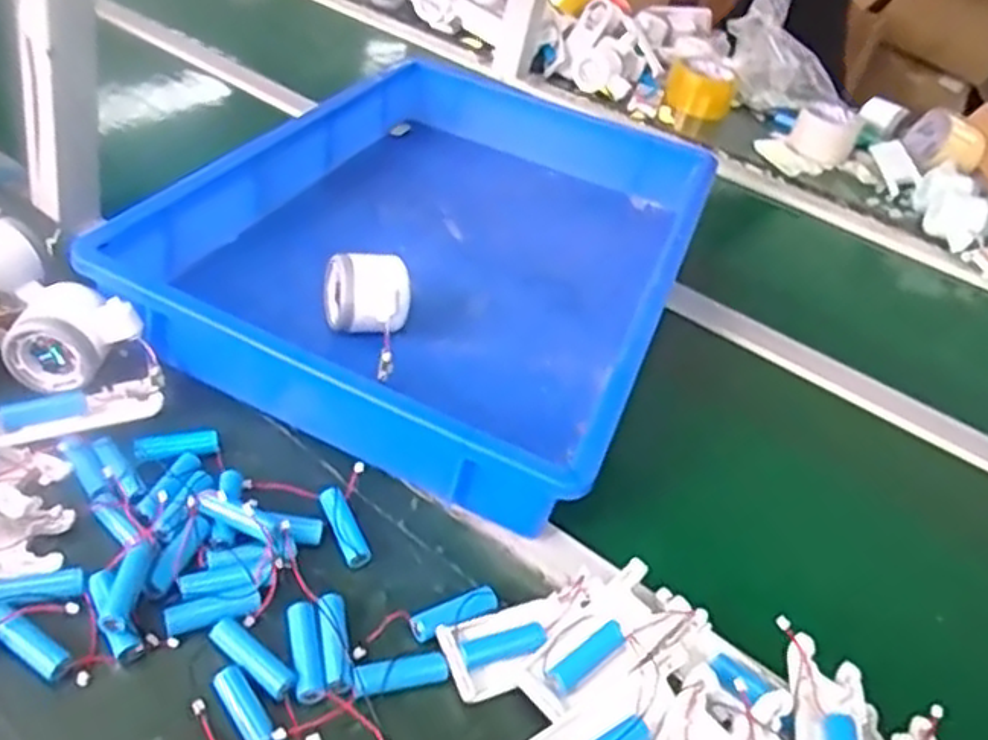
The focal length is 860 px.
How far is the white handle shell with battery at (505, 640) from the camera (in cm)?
46.3
